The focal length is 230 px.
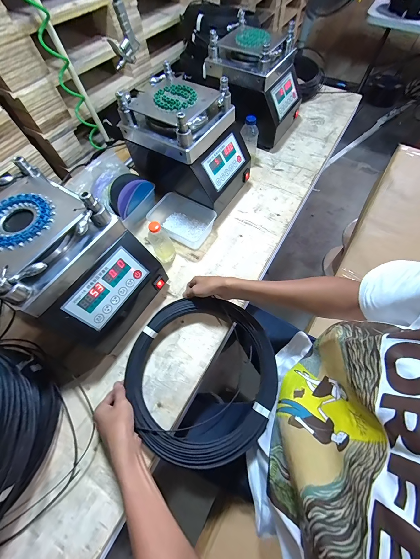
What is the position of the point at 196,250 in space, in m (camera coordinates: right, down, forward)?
(-0.037, -0.089, 0.680)

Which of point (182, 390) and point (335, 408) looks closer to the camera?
point (335, 408)

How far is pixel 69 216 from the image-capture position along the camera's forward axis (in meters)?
0.407

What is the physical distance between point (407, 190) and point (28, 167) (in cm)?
131.3

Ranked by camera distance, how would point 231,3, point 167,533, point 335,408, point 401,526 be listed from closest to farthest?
point 401,526 < point 335,408 < point 167,533 < point 231,3

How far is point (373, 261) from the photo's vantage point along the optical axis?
2.533 feet

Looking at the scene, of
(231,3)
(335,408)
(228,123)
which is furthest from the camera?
(231,3)

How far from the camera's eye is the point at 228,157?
0.634m

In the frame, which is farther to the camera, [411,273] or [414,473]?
[411,273]

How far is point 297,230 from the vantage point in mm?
1618

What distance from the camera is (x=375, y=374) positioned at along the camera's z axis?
8.93 inches

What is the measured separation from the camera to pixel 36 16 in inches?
25.42

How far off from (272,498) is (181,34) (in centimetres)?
179.4

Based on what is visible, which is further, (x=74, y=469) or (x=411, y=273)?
(x=74, y=469)

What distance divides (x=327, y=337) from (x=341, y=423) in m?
0.117

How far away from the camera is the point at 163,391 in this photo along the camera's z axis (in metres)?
0.533

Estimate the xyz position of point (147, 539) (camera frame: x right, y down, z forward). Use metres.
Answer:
(-0.075, 0.318, 0.321)

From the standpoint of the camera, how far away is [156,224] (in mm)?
561

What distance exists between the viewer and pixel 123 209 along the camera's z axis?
643 mm

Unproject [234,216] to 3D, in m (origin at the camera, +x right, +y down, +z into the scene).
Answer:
(0.081, -0.205, 0.725)

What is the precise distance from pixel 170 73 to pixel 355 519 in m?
0.882

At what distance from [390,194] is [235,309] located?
93.5cm

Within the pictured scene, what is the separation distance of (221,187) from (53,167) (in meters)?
0.755
